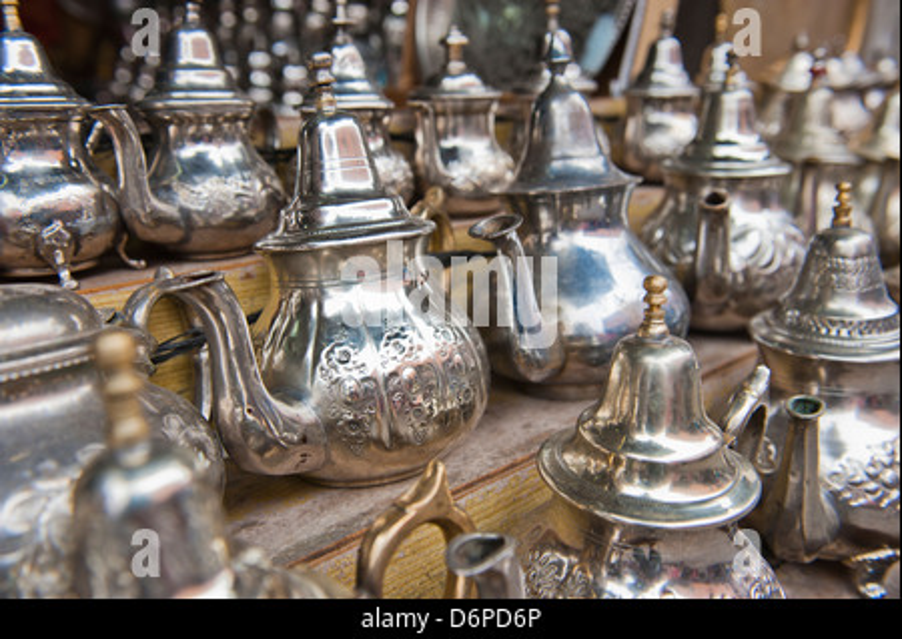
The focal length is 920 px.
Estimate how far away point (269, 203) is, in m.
0.558
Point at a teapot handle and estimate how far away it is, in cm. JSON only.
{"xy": [405, 523], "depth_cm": 34.1}
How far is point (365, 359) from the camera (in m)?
0.435
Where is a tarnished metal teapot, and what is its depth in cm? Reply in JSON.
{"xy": [337, 327], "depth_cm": 44.0}
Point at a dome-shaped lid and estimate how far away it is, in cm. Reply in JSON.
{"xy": [652, 441], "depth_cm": 38.6}
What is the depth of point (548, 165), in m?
0.555
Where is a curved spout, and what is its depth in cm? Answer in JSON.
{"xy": [237, 379], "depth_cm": 40.9}
